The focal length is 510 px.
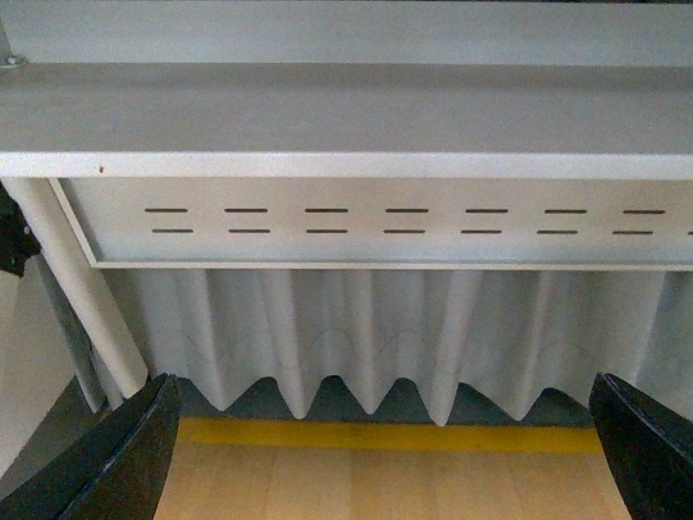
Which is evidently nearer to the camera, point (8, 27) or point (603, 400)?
point (603, 400)

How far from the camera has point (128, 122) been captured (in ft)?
1.31

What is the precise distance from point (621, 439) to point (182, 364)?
749mm

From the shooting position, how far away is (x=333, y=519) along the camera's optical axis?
687 mm

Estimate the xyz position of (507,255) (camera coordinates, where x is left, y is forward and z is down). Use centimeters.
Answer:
(-18.9, 60.6, -0.5)

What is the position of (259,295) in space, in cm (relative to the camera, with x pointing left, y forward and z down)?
(12.6, 73.4, 5.1)

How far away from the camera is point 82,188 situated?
19.91 inches

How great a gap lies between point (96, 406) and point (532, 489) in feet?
2.12

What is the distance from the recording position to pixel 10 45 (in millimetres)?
512

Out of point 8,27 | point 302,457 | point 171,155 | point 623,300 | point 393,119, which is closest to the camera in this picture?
point 171,155

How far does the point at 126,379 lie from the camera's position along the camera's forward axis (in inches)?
25.79

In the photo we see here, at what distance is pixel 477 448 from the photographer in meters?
0.79

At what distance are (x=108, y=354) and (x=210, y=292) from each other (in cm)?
14.9

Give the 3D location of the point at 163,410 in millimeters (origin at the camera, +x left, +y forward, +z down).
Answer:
(33, 89, 27)

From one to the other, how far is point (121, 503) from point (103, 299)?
1.947 feet

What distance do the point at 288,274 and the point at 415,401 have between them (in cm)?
32.5

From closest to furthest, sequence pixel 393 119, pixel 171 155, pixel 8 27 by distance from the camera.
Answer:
pixel 171 155 < pixel 393 119 < pixel 8 27

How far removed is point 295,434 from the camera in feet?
2.61

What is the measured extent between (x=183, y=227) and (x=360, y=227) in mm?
197

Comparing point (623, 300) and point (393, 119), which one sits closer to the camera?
point (393, 119)

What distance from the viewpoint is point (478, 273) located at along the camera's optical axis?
0.63 m

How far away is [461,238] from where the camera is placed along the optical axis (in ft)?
1.92

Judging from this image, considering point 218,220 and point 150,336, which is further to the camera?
point 150,336
